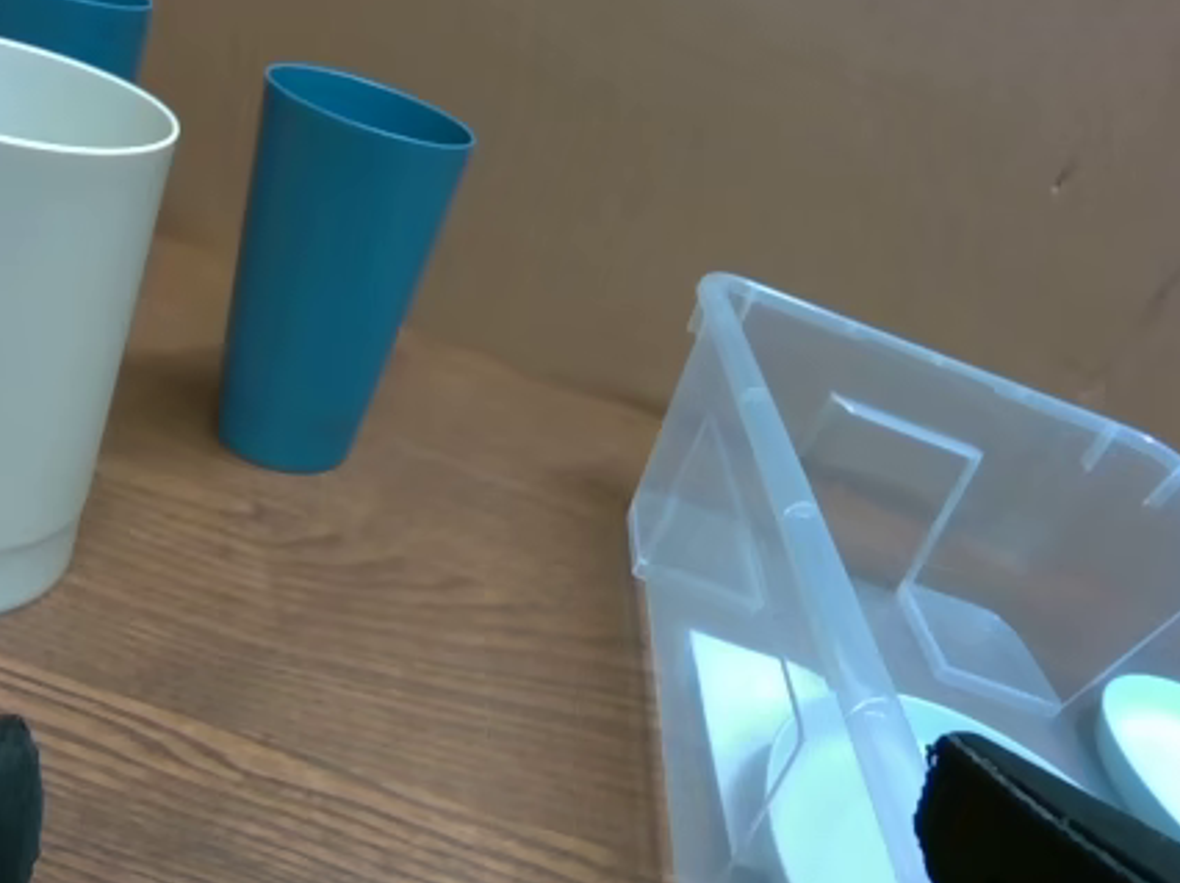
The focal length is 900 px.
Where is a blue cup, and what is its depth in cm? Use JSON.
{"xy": [358, 161], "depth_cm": 33.9}
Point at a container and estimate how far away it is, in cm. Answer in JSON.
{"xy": [932, 552], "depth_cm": 51.2}
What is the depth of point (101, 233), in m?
0.234
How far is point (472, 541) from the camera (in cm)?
42.6
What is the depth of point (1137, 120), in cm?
51.4
